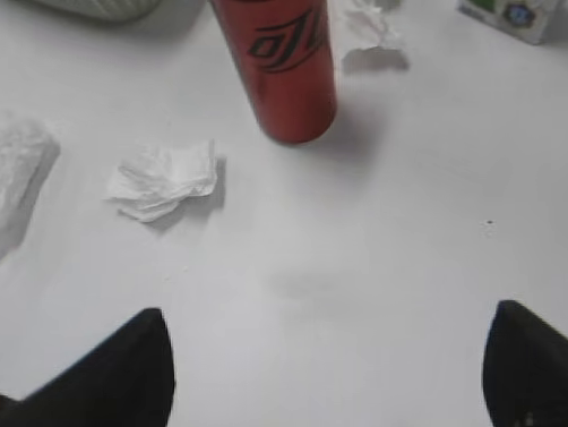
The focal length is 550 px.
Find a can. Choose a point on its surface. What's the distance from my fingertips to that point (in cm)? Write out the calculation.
Where the fingertips would meet: at (330, 351), depth ≈ 12.1 cm
Can: at (274, 24), depth ≈ 25.5 cm
Ahead = object depth - fingertip depth = 25.5 - 12.1 = 13.4 cm
Right of the fingertips ≈ -2.7 cm
Down from the fingertips ≈ -12.2 cm
Total distance = √(ahead² + right² + down²) = √(13.4² + (-2.7)² + (-12.2)²) = 18.3 cm
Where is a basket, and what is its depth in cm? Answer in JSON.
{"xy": [103, 1], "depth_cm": 37.3}
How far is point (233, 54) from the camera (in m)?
0.290
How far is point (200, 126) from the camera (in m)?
0.375
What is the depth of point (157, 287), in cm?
34.0
